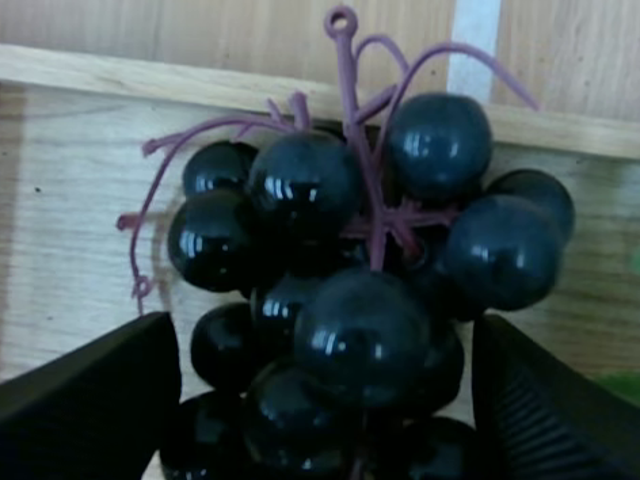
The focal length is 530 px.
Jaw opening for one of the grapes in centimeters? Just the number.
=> 2.1
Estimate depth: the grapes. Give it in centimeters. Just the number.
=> 8.4
